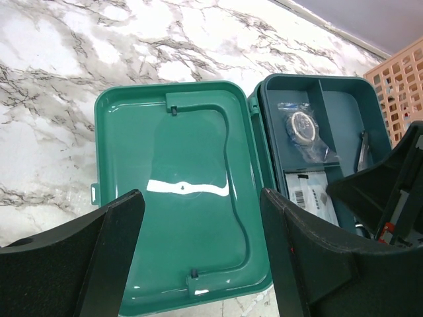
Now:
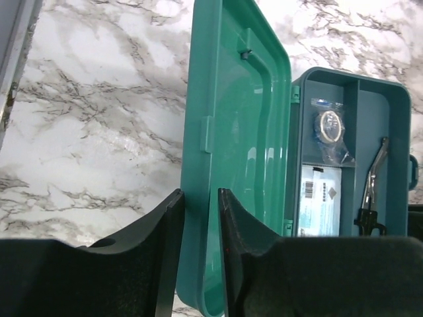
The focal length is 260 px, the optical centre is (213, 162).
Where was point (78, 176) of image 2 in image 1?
out of view
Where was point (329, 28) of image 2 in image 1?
[271, 48]
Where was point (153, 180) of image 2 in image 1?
[87, 174]
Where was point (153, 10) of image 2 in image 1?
[101, 13]
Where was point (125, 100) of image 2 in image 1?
[63, 89]
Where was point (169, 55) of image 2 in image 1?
[115, 52]
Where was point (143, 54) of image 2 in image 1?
[87, 49]
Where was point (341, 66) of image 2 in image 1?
hidden
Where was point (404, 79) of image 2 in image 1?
hidden
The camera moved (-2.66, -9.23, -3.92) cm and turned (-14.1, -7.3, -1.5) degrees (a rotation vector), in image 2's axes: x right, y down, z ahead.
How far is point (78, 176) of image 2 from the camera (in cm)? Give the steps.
Same point in image 1: out of view, so can't triangulate
Estimated depth ≈ 33.9 cm
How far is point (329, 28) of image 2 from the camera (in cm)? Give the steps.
Same point in image 1: (271, 48)
Lens distortion: small
With the camera's turn undone = (271, 48) rotated by (14.1, 7.3, 1.5) degrees = (324, -45)
Shift in y = -45 − 28 = -73 px
Pixels from centre = -45 − 162 = -207 px
Depth = (focal length × move down − pixels from centre × move ahead) ÷ shift = (260 × (-9.23) − (-207) × (-3.92)) ÷ (-73) = (-2399.8 − 811.44) ÷ (-73) = -3211.24 ÷ (-73) = 44.0 cm
